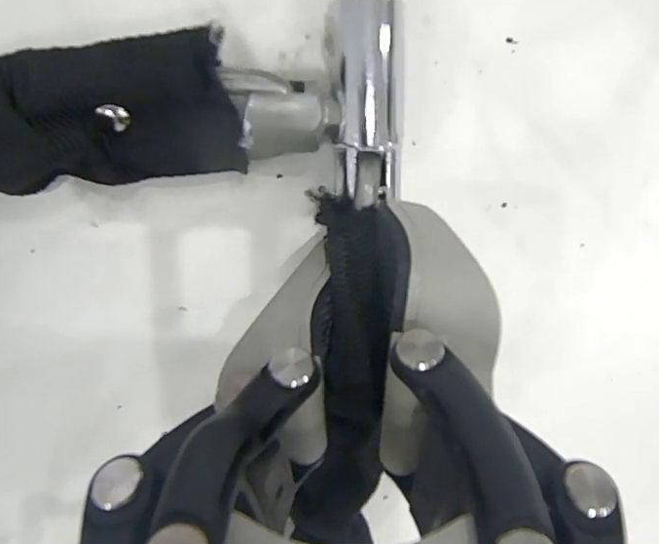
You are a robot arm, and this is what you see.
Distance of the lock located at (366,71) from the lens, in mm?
Around 105 mm
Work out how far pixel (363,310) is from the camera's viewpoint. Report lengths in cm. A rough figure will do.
Around 10 cm
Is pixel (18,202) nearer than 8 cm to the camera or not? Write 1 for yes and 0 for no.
0
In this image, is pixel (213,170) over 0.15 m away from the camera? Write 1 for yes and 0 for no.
0
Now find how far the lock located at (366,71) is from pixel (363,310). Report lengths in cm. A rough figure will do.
Around 6 cm
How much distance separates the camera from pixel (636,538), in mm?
Around 185 mm
